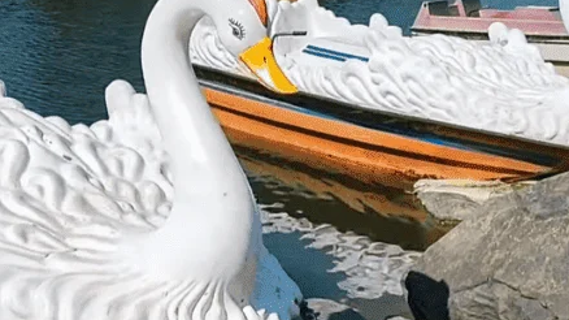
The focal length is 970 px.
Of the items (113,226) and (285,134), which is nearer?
(113,226)

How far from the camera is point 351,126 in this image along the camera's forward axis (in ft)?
27.2

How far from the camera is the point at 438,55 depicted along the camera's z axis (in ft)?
26.0

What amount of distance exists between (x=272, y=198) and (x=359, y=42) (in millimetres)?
2117

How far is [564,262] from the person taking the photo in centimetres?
481

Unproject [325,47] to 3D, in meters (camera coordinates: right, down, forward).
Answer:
(0.36, -1.00, 8.69)

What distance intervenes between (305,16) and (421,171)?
2413 mm

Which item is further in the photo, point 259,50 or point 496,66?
point 496,66

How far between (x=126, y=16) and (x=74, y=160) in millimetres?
10944

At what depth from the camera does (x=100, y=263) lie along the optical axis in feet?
12.3

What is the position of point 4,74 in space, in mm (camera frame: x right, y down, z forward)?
(-3055, -932, 10408)

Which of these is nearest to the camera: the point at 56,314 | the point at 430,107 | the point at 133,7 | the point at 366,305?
the point at 56,314

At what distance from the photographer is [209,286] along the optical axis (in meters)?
3.69

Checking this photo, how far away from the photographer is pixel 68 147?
4504mm

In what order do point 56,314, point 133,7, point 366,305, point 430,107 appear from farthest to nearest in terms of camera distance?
point 133,7 > point 430,107 > point 366,305 > point 56,314

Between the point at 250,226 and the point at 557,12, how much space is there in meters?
9.90

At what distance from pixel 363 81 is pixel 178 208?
14.6 ft

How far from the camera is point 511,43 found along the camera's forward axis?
8419 millimetres

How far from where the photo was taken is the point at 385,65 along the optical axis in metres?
7.91

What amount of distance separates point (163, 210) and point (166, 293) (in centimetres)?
68

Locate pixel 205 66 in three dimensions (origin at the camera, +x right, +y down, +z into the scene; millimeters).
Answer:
(-744, -879, 9159)

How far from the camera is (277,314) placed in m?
3.94

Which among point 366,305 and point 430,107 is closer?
point 366,305
